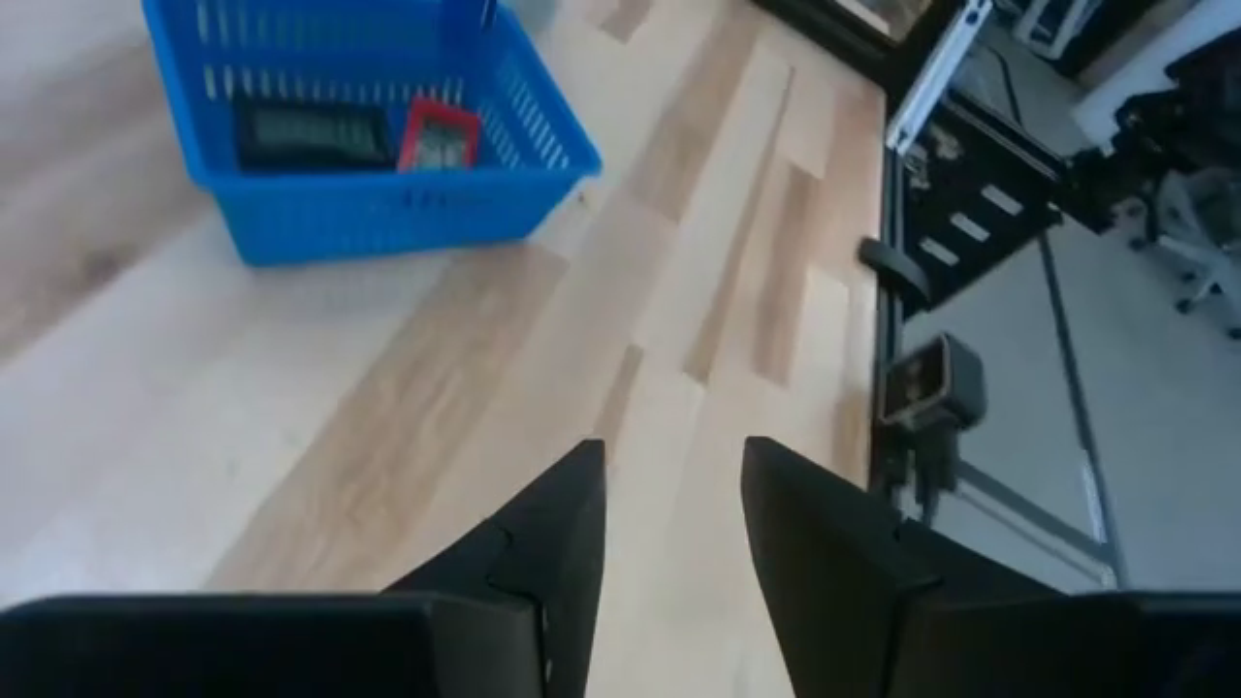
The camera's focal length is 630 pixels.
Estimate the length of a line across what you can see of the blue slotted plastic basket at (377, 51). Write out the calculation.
Real size ≈ 15.1 cm
Edge pixels: (179, 132), (584, 132)
Size in pixels = 584 - 179 = 405 px
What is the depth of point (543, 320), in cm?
29.1
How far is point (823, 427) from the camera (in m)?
0.331
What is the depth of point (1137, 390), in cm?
252.1
